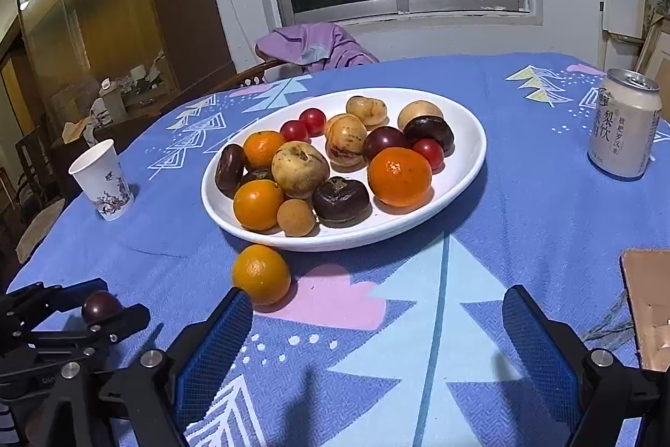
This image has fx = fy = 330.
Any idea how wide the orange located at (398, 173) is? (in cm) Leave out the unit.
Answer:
4.5
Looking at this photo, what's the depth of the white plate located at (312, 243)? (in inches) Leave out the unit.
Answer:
7.4
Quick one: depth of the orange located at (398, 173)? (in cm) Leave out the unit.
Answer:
22.3
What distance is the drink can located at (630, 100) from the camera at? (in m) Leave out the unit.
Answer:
0.202
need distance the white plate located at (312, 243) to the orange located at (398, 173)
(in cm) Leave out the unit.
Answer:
7.6
